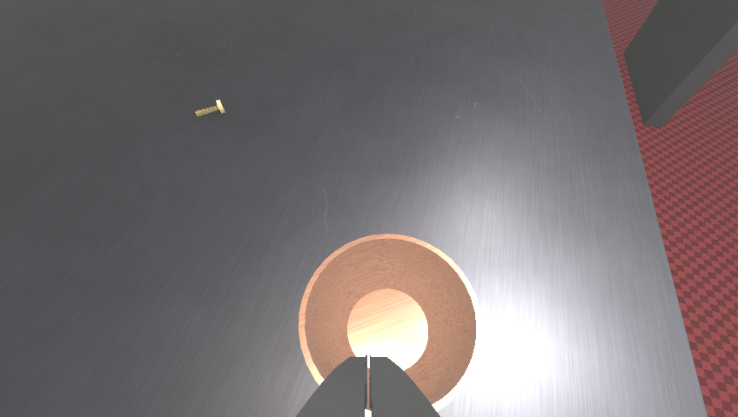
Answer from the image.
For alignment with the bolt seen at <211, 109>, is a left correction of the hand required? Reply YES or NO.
YES
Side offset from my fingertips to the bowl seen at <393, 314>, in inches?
right: 0.6
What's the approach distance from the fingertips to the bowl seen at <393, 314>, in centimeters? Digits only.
5.9
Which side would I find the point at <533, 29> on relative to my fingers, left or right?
right
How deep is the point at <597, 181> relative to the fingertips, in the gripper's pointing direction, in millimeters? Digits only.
126
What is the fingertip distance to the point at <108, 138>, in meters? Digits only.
0.303
